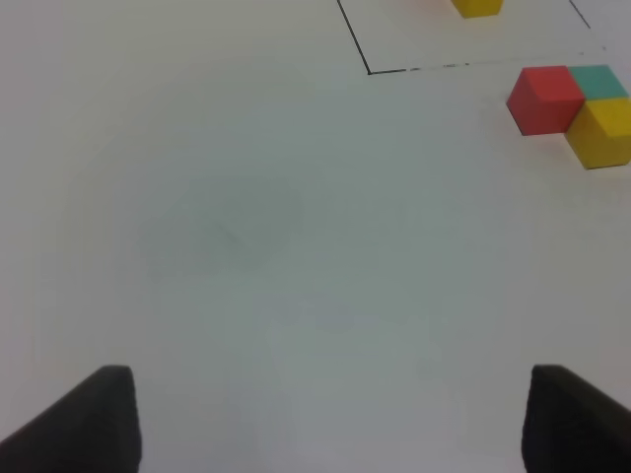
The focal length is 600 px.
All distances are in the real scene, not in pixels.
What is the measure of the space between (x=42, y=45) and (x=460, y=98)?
348mm

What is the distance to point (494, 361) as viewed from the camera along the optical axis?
0.365 meters

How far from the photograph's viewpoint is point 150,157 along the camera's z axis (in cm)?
44.0

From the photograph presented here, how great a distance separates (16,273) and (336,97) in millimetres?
270

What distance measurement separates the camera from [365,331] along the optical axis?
0.371m

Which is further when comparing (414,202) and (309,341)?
(414,202)

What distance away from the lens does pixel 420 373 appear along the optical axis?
0.357 metres

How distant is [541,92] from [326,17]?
205 millimetres

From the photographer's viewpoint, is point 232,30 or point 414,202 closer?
point 414,202

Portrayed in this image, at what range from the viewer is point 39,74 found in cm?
48.0

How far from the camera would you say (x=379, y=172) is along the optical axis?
44.7 cm

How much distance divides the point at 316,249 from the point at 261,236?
3.9 centimetres

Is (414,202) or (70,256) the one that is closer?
(70,256)

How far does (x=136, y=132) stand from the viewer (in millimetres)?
452

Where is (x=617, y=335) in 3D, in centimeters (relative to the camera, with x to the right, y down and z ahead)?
(19.1, 6.4, 38.1)

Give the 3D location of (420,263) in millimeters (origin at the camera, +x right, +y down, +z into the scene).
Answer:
(71, 20, 403)

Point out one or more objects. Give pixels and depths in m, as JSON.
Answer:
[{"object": "red block", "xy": [544, 99], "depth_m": 0.455}]

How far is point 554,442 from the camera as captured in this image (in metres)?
0.109
